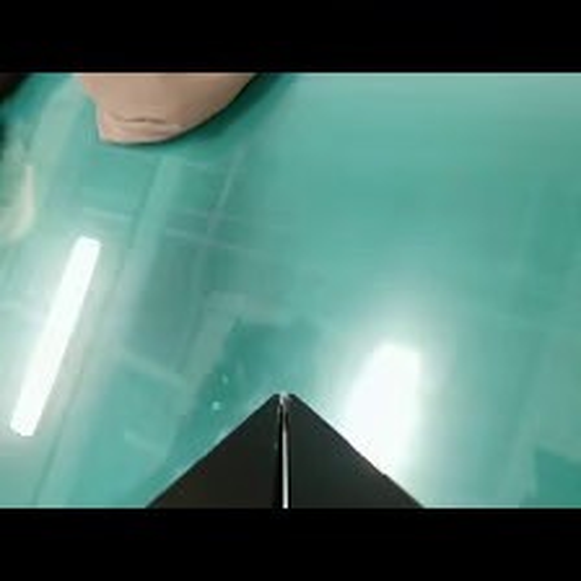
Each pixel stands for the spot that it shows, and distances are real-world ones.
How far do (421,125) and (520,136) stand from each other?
0.069 meters

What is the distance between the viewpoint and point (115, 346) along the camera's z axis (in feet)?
1.787

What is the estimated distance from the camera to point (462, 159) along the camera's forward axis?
0.413m

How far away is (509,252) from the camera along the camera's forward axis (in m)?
0.386

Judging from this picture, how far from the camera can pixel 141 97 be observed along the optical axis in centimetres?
51.5

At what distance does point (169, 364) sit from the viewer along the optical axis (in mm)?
509

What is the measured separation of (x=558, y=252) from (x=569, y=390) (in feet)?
0.280

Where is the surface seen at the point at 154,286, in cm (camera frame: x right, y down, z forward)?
(-8.8, -3.3, 53.5)

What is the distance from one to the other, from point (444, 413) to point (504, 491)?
0.057 m

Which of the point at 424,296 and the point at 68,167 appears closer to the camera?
the point at 424,296

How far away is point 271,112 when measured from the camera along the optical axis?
0.505m

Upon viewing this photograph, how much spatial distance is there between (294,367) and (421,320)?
100mm

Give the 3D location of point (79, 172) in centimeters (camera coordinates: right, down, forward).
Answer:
(-18.0, -15.6, 61.8)

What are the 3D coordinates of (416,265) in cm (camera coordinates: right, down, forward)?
(11.5, -4.0, 41.6)

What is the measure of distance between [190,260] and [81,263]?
0.448 ft

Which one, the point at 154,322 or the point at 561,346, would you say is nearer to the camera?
the point at 561,346

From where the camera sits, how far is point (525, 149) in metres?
0.393

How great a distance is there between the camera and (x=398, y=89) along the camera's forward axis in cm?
44.9

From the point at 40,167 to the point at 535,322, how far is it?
0.525m

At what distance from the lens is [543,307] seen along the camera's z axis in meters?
0.370

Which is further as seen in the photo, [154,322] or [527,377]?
[154,322]
